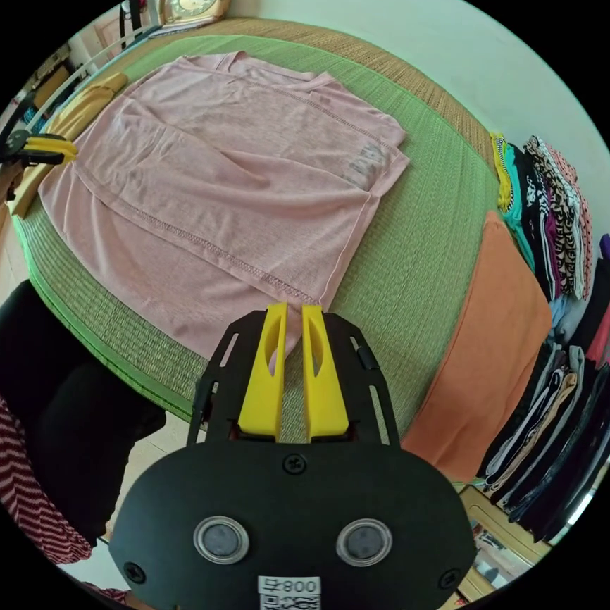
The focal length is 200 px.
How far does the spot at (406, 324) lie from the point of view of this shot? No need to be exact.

Around 30 cm.

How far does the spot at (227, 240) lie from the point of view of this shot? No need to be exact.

Around 24 cm.

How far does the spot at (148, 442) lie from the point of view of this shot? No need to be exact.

Around 80 cm.

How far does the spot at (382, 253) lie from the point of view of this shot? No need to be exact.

Around 29 cm.

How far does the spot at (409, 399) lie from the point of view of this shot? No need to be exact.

Around 30 cm.

